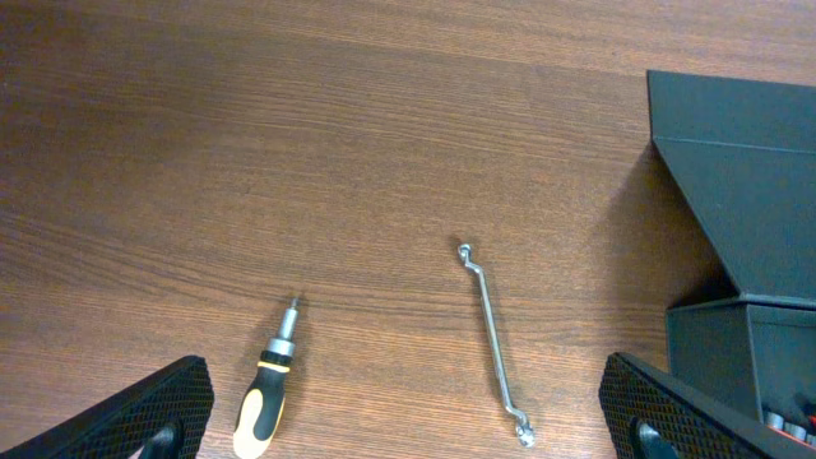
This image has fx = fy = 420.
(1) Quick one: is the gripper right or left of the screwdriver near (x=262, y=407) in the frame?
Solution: right
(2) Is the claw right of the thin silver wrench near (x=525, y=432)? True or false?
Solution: false
